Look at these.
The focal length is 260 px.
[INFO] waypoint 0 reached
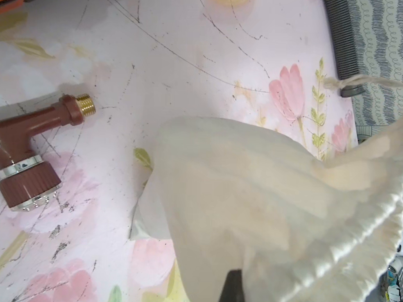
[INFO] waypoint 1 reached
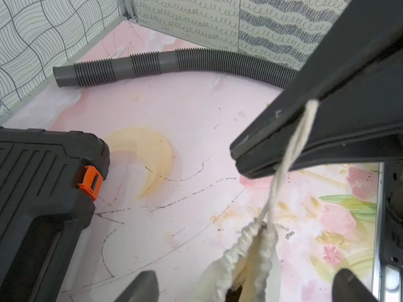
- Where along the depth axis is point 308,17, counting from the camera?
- Around 55.8 cm.
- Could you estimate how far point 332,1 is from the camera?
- Around 50.9 cm.
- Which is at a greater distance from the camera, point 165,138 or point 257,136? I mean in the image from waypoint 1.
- Point 165,138.
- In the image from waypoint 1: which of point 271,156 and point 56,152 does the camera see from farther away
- Point 56,152.
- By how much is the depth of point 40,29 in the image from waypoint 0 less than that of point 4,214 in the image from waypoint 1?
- 12.3 cm.
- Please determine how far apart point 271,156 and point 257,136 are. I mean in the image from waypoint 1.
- Around 0.9 cm.
